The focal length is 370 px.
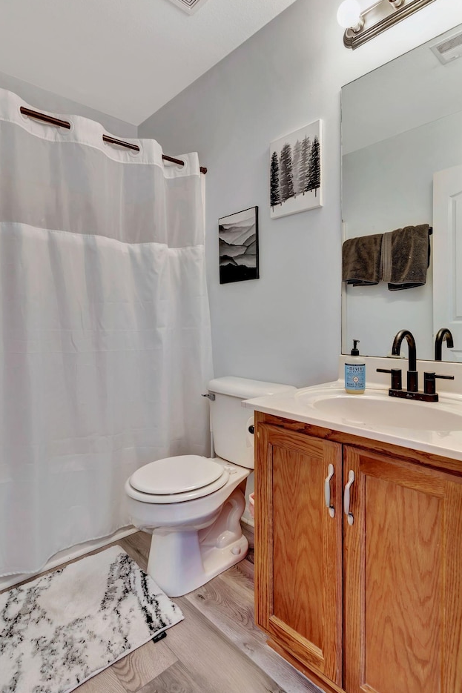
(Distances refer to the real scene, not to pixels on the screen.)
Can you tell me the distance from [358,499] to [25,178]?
1.71m

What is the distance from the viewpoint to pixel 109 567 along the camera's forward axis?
163 cm

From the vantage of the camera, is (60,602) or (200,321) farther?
(200,321)

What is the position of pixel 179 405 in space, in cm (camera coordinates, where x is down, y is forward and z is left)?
(33, 206, 29)

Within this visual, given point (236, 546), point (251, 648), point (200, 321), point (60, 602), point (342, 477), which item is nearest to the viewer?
point (342, 477)

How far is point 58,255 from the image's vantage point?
5.34 feet

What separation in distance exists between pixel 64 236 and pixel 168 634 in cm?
163

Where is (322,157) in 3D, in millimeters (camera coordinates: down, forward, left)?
(-768, 1488, -370)

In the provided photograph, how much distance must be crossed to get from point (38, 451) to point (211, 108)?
192cm

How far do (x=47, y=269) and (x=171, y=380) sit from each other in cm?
83

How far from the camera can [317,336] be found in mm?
1567

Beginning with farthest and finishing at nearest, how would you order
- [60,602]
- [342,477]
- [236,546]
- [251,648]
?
[236,546] → [60,602] → [251,648] → [342,477]

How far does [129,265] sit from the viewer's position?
6.06 ft

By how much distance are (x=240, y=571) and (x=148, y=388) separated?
95 cm

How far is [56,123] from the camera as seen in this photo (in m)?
1.57

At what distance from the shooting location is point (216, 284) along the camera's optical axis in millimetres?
2032

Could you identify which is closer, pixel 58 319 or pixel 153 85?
pixel 58 319

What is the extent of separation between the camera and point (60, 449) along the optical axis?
5.50 feet

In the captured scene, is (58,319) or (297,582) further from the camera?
(58,319)

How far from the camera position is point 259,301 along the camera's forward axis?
180cm

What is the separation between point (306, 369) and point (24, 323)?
1.23 meters

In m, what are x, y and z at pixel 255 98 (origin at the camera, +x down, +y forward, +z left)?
(-1.19, 1.75, -0.12)

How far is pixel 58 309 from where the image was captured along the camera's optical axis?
65.3 inches
